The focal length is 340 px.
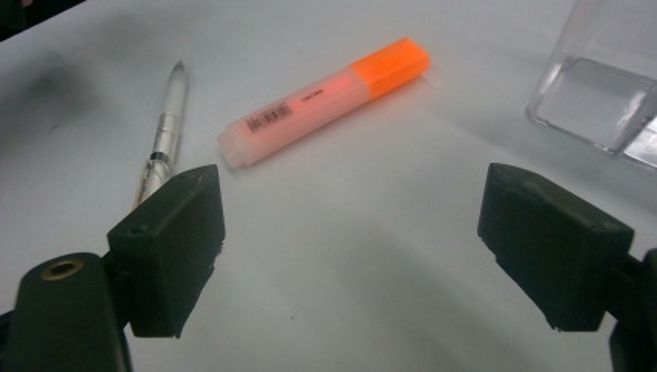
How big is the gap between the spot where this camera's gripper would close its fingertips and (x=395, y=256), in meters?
0.04

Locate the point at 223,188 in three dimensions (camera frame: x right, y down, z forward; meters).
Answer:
(-0.052, 0.001, 0.169)

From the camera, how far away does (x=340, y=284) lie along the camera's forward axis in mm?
135

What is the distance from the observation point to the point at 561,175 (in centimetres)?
14.8

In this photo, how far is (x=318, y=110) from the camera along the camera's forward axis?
17.3 cm

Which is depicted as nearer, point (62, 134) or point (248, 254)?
point (248, 254)

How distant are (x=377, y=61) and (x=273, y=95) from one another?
6.4 cm

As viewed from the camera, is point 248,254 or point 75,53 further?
point 75,53

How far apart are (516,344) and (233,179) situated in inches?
5.48

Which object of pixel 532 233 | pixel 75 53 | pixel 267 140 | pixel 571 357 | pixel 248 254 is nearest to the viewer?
pixel 532 233

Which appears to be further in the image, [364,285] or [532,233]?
[364,285]

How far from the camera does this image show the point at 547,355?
11.2cm

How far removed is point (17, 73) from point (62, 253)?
188 mm

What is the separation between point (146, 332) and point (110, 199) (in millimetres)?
131

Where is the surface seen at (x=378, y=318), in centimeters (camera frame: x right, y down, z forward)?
(1.9, 5.0, 12.6)

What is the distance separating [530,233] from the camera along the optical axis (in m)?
0.08

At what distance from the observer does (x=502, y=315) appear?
12.1 centimetres

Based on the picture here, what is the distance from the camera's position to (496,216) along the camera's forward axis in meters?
0.09

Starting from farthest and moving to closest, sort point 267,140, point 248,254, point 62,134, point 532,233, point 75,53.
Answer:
point 75,53 → point 62,134 → point 267,140 → point 248,254 → point 532,233

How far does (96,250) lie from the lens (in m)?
0.16

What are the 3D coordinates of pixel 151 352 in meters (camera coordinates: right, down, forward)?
(-0.068, 0.065, 0.129)

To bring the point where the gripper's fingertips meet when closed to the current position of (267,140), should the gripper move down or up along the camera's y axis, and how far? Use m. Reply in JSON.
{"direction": "up", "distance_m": 0.029}

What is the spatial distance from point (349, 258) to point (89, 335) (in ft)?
0.33

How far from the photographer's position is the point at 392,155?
0.17m

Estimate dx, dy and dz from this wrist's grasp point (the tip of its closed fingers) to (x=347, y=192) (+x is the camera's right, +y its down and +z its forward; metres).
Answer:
(0.000, -0.003, 0.046)

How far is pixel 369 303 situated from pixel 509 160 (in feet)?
0.30

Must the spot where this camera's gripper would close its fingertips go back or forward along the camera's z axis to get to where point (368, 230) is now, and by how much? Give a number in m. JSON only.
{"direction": "forward", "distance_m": 0.034}
